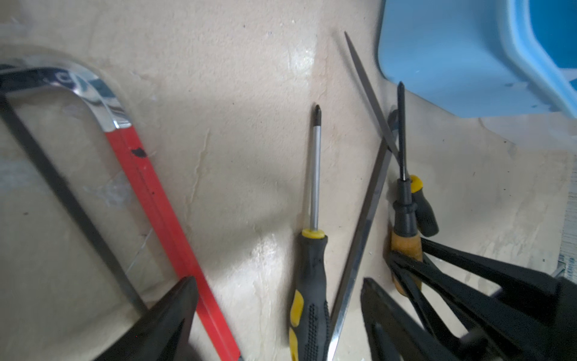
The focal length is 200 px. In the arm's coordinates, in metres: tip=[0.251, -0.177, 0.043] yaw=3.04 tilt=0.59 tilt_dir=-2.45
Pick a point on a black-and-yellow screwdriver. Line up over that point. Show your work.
Black-and-yellow screwdriver: pixel (309, 281)
Going straight down, the gripper lands at: (253, 261)
Error right in the picture ≈ 0.030 m
Error up in the picture ≈ -0.012 m
Picture right, in the arm's axes = (cos(yaw), sin(yaw)) = (cos(3.04), sin(3.04)) = (-0.995, 0.101)
Picture up, in the arm's axes = (-sin(yaw), cos(yaw)) = (-0.101, -0.995)
Move = error right * picture right + error up * picture up = 0.030 * (-0.995, 0.101) + (-0.012) * (-0.101, -0.995) = (-0.029, 0.015) m
Goal = tip + move = (0.251, -0.177) + (-0.029, 0.015) = (0.222, -0.162) m
Distance to move = sqrt((-0.029)^2 + 0.015^2) = 0.033 m
Already lined up (within 0.02 m)? 0.033 >= 0.02, so no
